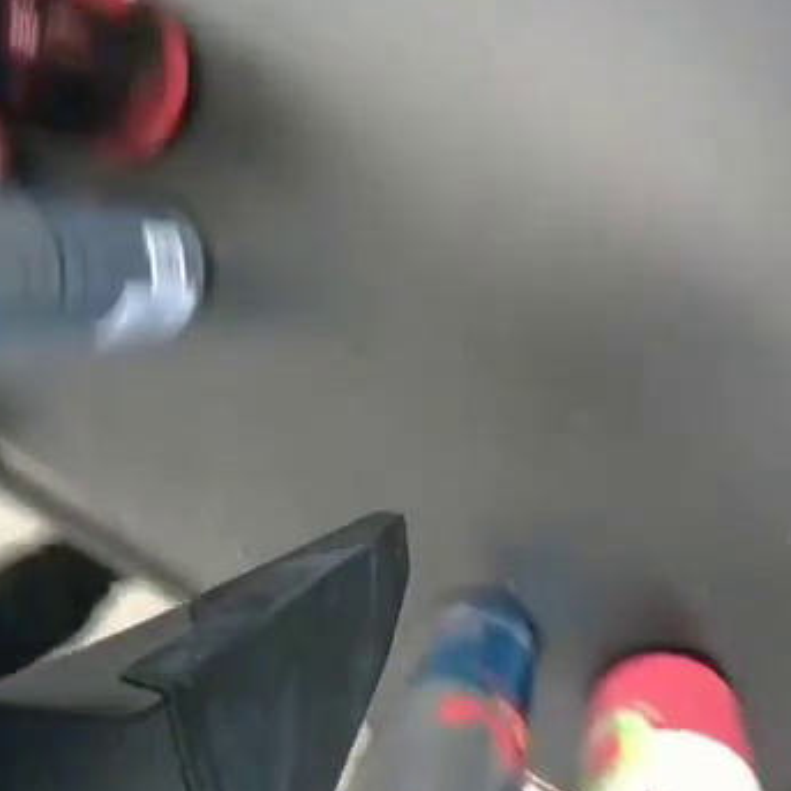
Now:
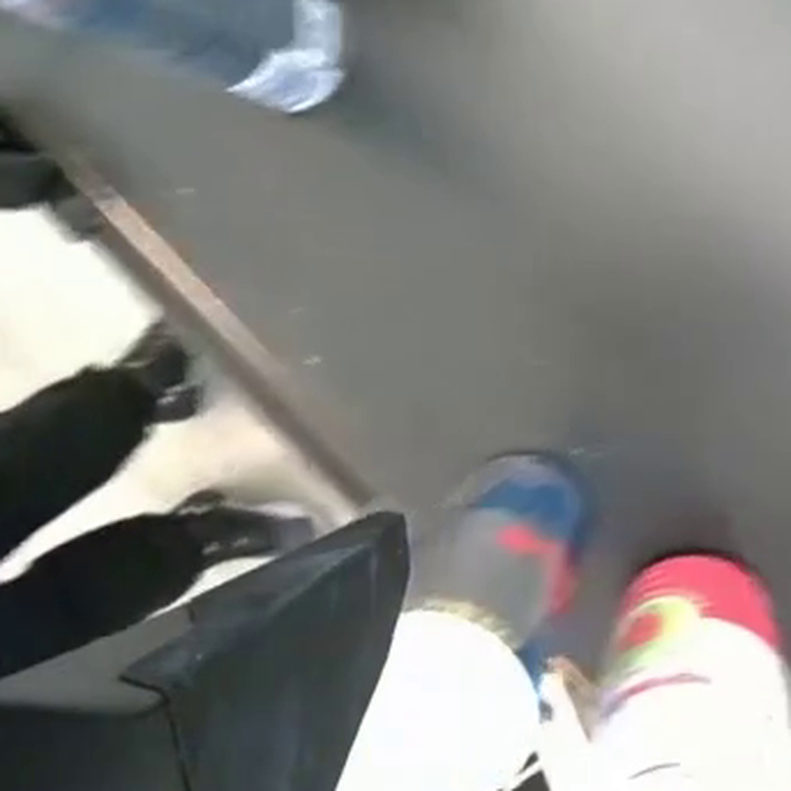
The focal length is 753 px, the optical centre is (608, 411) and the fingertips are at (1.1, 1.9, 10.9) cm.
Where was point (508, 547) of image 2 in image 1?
[452, 723]
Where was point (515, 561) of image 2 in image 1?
[461, 738]
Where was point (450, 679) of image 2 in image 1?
out of view
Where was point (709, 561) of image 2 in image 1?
[661, 659]
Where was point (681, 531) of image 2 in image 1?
[634, 626]
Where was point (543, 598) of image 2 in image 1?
[497, 763]
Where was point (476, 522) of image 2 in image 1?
[418, 700]
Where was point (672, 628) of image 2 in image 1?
[631, 750]
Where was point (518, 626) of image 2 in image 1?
out of view
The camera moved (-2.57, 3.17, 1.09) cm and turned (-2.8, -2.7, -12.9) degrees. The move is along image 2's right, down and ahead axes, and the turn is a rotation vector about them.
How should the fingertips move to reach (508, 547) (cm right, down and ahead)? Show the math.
Same point in image 1: (452, 723)
Lens distortion: small
With the camera's turn undone = (452, 723) rotated by (2.8, 2.7, 12.9) degrees = (431, 641)
Parallax in y = 641 - 547 = 94 px
Pixels from centre = 641 - 411 = 230 px
Depth = (focal length * move down - pixels from centre * move ahead) / parallax = (753 * 3.17 - 230 * 1.09) / 94 = (2387.01 - 250.7) / 94 = 2136.31 / 94 = 22.7 cm
Right of the camera = (x - centre x) * depth / focal length = (508 - 608) * 22.7 / 753 = -3.0 cm
Down from the camera = (y - centre y) * depth / focal length = (547 - 411) * 22.7 / 753 = 4.1 cm
Offset = (right, down, depth) - fingertips = (-3.0, 4.1, 22.7) - (1.1, 1.9, 10.9) = (-4.1, 2.2, 11.8) cm
Would closing now pinch that exact spot? no
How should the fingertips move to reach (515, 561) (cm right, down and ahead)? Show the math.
Same point in image 1: (461, 738)
Lens distortion: small
With the camera's turn undone = (461, 738) rotated by (2.8, 2.7, 12.9) degrees = (437, 657)
Parallax in y = 657 - 561 = 96 px
Pixels from centre = 657 - 411 = 246 px
Depth = (focal length * move down - pixels from centre * move ahead) / parallax = (753 * 3.17 - 246 * 1.09) / 96 = (2387.01 - 268.14) / 96 = 2118.87 / 96 = 22.1 cm
Right of the camera = (x - centre x) * depth / focal length = (515 - 608) * 22.1 / 753 = -2.7 cm
Down from the camera = (y - centre y) * depth / focal length = (561 - 411) * 22.1 / 753 = 4.4 cm
Offset = (right, down, depth) - fingertips = (-2.7, 4.4, 22.1) - (1.1, 1.9, 10.9) = (-3.8, 2.5, 11.2) cm
Would closing now pinch that exact spot? no
